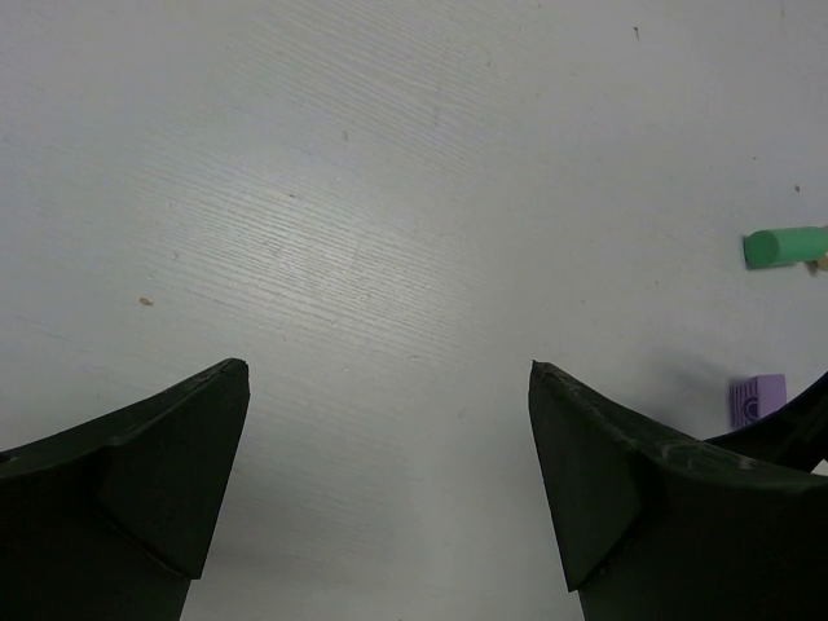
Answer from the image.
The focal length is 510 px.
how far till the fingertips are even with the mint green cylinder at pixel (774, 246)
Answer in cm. That'd be 21.7 centimetres.
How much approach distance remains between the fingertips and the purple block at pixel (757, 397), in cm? I'd say 11.5 centimetres.
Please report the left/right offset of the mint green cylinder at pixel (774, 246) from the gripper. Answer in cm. Looks like 29.9 centimetres right.
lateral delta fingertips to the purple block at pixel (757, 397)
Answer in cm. 27.4 centimetres right, more or less.
